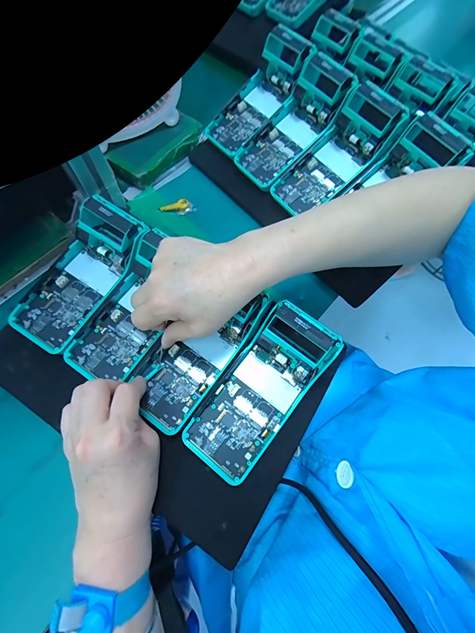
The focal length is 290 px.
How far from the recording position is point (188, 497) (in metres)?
0.28

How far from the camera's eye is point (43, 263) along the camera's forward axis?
38.2cm

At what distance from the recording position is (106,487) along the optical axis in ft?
0.73

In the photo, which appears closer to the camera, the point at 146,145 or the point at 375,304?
the point at 146,145

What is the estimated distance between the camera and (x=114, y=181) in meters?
0.38

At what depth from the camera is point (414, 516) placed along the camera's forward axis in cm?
18.7

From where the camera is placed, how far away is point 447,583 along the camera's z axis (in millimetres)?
146

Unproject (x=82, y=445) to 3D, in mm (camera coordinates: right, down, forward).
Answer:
(-117, 97, 219)

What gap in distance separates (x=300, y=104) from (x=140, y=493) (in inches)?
20.20

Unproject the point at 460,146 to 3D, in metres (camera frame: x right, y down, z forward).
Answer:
(0.248, -0.189, 0.324)

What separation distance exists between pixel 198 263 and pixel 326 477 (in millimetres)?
219

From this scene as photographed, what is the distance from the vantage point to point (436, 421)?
8.30 inches

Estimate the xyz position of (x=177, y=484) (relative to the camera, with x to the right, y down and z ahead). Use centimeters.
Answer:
(-5.7, 16.2, 28.0)

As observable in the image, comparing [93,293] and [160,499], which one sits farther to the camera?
[93,293]

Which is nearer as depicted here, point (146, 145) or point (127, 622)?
point (127, 622)

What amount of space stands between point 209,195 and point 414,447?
1.331ft

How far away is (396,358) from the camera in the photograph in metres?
1.15

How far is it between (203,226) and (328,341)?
0.26 metres

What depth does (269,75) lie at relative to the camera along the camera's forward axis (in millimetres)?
434

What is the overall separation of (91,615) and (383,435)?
25.0 centimetres

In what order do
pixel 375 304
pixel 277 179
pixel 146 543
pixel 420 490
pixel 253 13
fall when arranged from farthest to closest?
pixel 375 304
pixel 253 13
pixel 277 179
pixel 146 543
pixel 420 490

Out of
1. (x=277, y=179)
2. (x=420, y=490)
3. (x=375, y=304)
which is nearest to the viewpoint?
(x=420, y=490)

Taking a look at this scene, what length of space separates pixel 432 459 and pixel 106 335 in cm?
31.9
